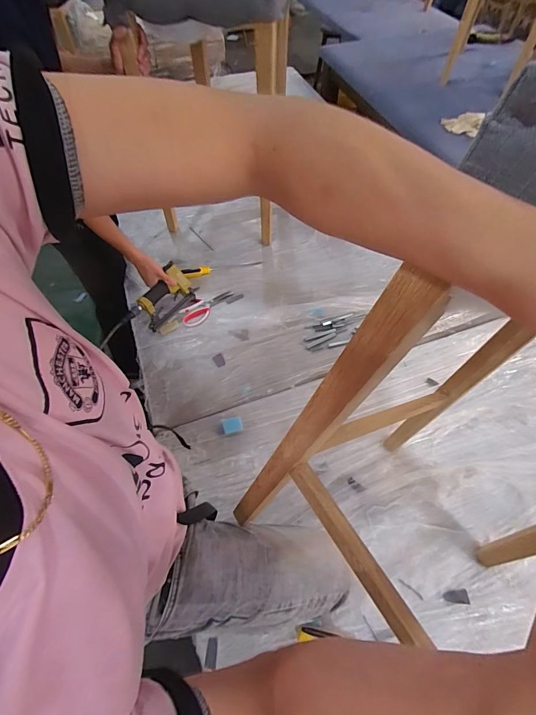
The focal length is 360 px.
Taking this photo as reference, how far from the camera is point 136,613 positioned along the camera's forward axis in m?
0.262

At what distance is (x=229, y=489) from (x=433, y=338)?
2.355 ft

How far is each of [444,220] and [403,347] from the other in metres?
0.154

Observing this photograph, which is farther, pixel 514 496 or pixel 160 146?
pixel 514 496

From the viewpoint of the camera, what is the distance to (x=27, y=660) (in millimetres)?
171

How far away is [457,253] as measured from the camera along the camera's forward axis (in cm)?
18.4

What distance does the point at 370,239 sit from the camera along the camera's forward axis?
227 millimetres

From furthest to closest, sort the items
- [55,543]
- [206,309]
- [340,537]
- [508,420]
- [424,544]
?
[206,309] → [508,420] → [424,544] → [340,537] → [55,543]

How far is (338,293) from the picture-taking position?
1113mm

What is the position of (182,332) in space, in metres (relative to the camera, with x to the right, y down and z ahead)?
(-0.256, -0.073, 1.066)

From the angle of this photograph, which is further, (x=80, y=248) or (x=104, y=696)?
(x=80, y=248)

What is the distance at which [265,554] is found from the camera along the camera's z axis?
57.7 centimetres

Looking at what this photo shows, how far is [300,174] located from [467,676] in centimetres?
33.3

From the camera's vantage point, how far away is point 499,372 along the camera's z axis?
0.987 m

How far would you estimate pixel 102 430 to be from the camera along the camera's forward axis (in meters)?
0.265

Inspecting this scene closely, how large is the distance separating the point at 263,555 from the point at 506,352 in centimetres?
51.3

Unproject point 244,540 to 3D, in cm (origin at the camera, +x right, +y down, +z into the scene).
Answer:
(-3.8, 29.6, 57.6)

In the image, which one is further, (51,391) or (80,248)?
(80,248)

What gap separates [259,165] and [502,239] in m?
0.154

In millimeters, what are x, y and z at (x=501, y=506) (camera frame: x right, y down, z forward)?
(524, 334, 800)

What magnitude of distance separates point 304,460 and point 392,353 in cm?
22.3

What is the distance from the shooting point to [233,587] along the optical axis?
533mm

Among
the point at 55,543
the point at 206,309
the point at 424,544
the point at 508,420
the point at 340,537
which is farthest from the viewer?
the point at 206,309
